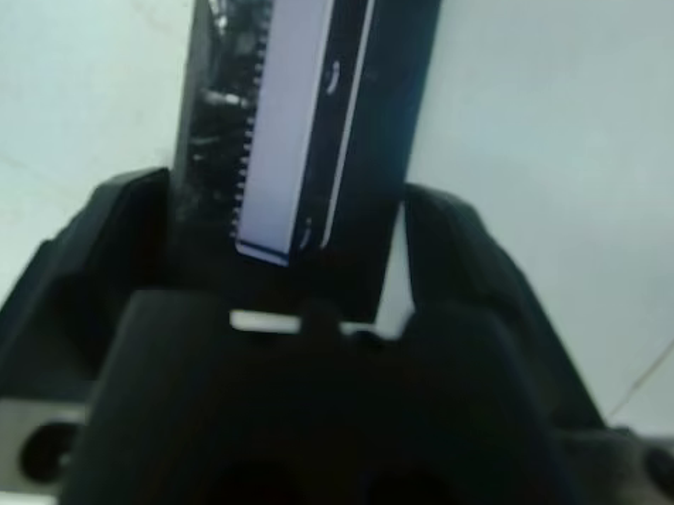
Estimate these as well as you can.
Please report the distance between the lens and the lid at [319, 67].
0.087 meters
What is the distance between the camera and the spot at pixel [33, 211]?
0.101 meters
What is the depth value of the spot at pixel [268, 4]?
0.083 meters
